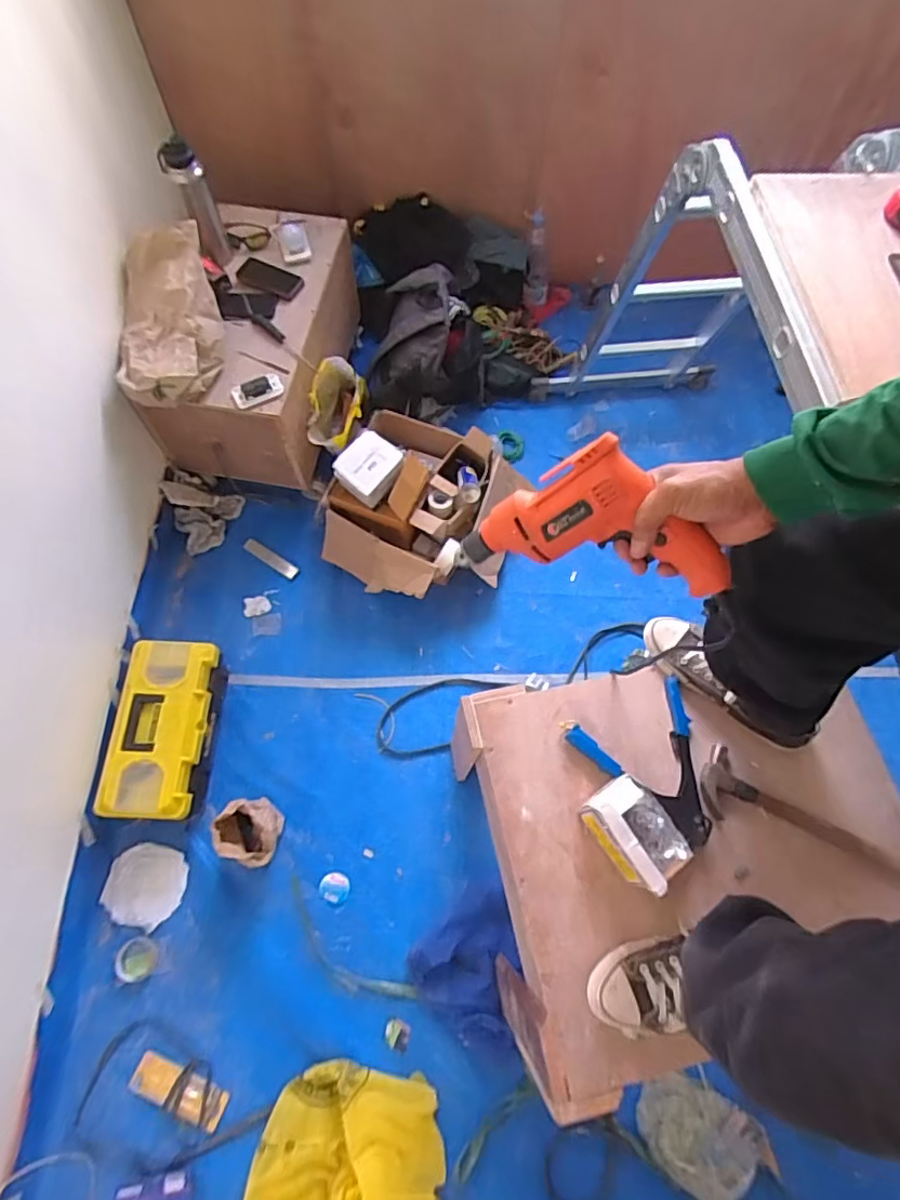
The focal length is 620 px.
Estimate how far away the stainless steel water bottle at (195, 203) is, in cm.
148.5
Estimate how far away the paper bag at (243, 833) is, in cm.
136.1
